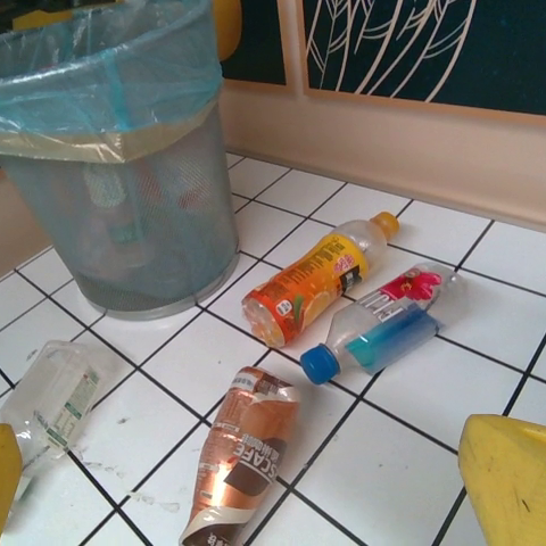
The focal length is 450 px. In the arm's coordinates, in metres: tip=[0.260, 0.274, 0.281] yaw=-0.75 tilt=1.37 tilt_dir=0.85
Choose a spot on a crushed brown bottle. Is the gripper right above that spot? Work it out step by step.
Crushed brown bottle: at (243, 455)
Spot straight below the gripper: below the picture
Offset right in the picture ≈ -0.030 m
Offset up in the picture ≈ 0.121 m
Picture right, in the arm's axes = (cos(yaw), sin(yaw)) = (cos(-0.75), sin(-0.75)) = (0.732, -0.682)
Picture up, in the arm's axes = (-sin(yaw), cos(yaw)) = (0.682, 0.732)
Move = offset right × picture right + offset up × picture up = -0.030 × (0.732, -0.682) + 0.121 × (0.682, 0.732) = (0.061, 0.109) m
Goal = tip + move = (0.260, 0.274) + (0.061, 0.109) = (0.321, 0.383) m
Length of the move = √(0.061² + 0.109²) = 0.125 m
Lined up (within 0.02 m)? 0.125 ≥ 0.02, so no
